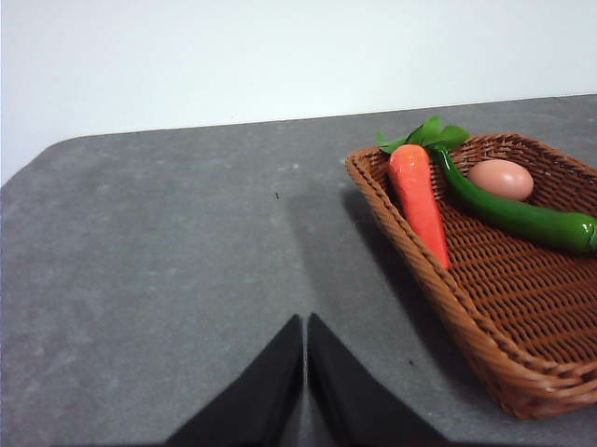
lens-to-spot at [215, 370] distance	27.1cm.
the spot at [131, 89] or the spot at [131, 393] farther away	The spot at [131, 89].
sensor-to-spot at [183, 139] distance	67.2cm.
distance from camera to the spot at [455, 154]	43.3cm.
